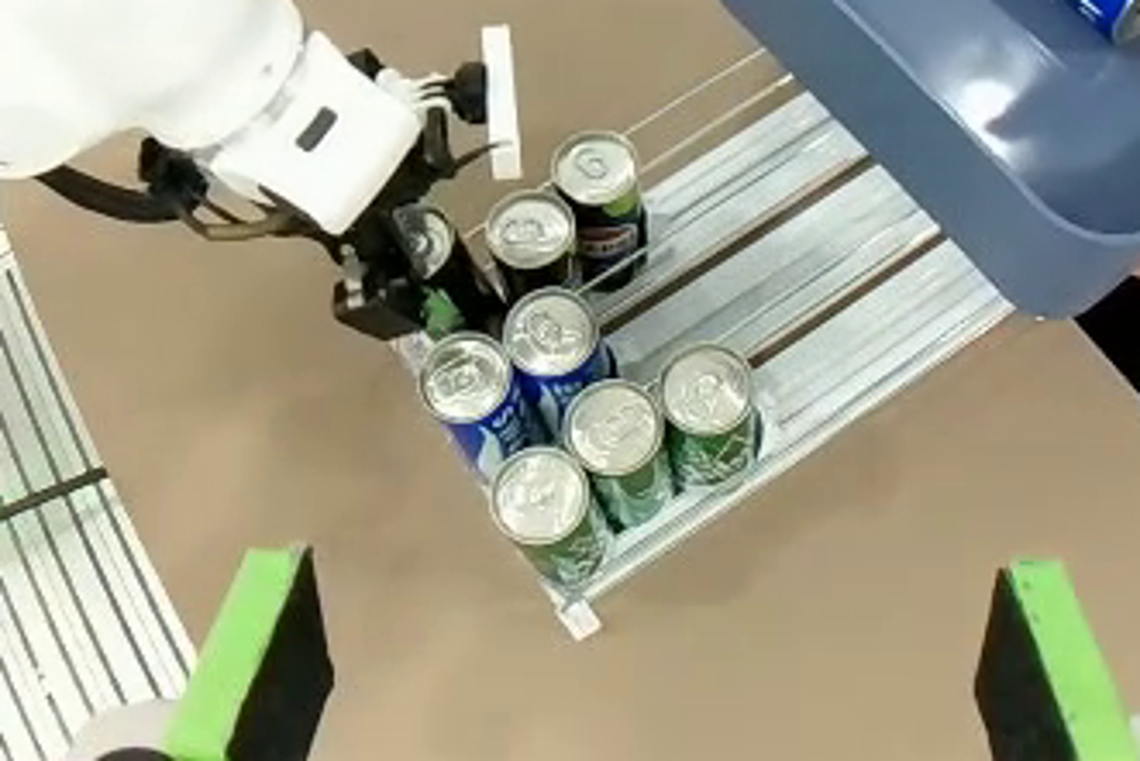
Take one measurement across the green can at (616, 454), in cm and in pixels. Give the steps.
Real span ≈ 4.5 cm
Opposite edges: (589, 472), (662, 426)
Apparent span = sqrt((662 - 589)^2 + (472 - 426)^2) = 86 px
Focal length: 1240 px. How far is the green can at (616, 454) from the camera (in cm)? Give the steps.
Depth = focal length * real span / apparent span = 1240 * 4.5 / 86 = 64.9 cm
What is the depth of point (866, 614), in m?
0.716
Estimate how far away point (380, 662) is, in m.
0.732
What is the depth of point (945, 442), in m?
0.759
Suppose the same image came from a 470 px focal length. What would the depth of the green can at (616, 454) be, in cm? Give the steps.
Depth = focal length * real span / apparent span = 470 * 4.5 / 86 = 24.6 cm
